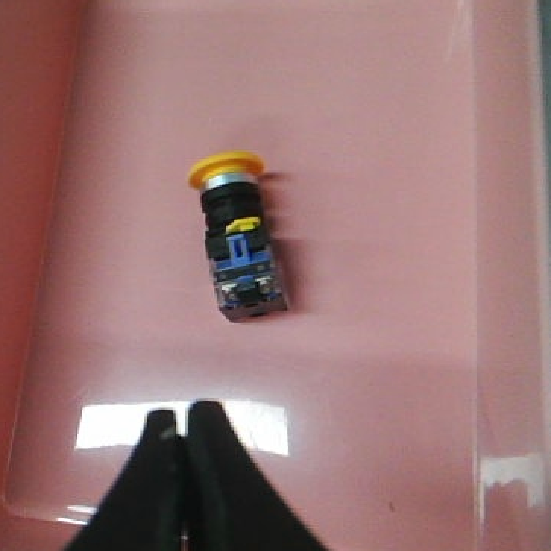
What does the small yellow-capped push-button switch located at (x=237, y=243) measure lengthwise (cm)?
Approximately 7.4 cm.
What's the actual width across the small yellow-capped push-button switch located at (x=237, y=243) (cm)?
Approximately 2.8 cm.
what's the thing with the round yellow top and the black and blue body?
it looks like a push-button switch with a mushroom-style head.
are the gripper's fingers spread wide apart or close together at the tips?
their tips are close together, almost touching.
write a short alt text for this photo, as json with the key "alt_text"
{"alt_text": "a lone item lying in a pink bin, with dark gripper tips at the bottom of the view"}
